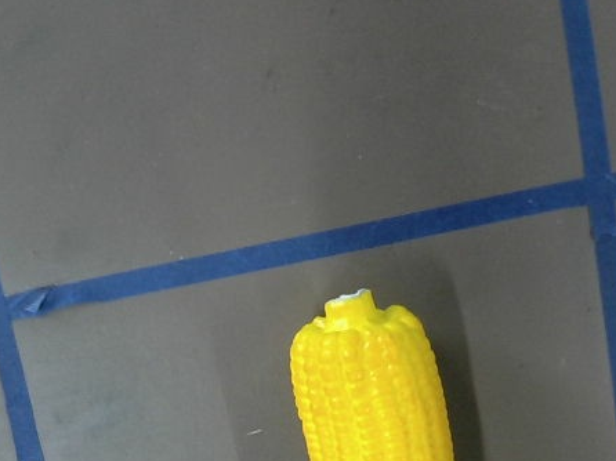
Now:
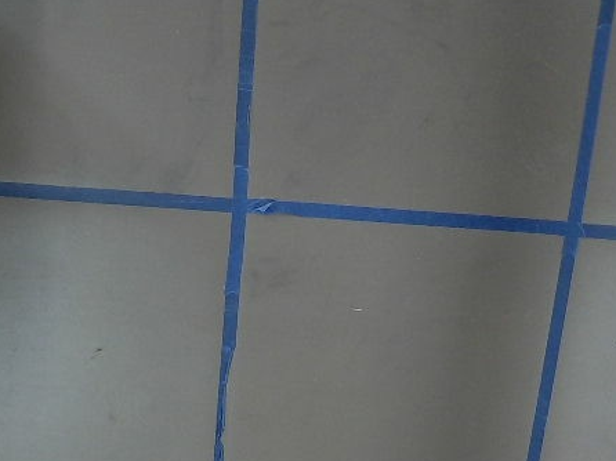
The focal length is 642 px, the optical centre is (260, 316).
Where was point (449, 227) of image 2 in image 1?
[371, 247]
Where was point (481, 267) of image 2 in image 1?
[451, 300]
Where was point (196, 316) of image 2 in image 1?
out of view
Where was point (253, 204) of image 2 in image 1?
[17, 304]
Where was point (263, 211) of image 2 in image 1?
[36, 312]
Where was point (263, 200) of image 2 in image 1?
[31, 293]
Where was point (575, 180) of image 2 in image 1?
[576, 99]
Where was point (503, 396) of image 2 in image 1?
out of view
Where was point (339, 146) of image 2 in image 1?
[132, 164]
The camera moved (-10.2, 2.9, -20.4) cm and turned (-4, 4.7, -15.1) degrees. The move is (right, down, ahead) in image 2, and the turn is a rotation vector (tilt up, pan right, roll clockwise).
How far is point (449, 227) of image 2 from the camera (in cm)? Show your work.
In image 1: (371, 247)
Lens distortion: small
With the camera's turn undone = (371, 247) rotated by (4, -4.7, 15.1) degrees = (339, 227)
Parallax in x = 339 − 449 = -110 px
Pixels from centre = 339 − 260 = 79 px
Depth = (focal length × move right − pixels from centre × move ahead) / parallax = (642 × (-10.2) − 79 × (-20.4)) / (-110) = (-6548.4 − (-1611.6)) / (-110) = -4936.8 / (-110) = 44.9 cm
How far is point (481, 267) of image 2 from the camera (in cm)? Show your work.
In image 1: (451, 300)
Lens distortion: small
With the camera's turn undone = (451, 300) rotated by (4, -4.7, 15.1) degrees = (399, 299)
Parallax in x = 399 − 481 = -82 px
Pixels from centre = 399 − 260 = 139 px
Depth = (focal length × move right − pixels from centre × move ahead) / parallax = (642 × (-10.2) − 139 × (-20.4)) / (-82) = (-6548.4 − (-2835.6)) / (-82) = -3712.8 / (-82) = 45.3 cm
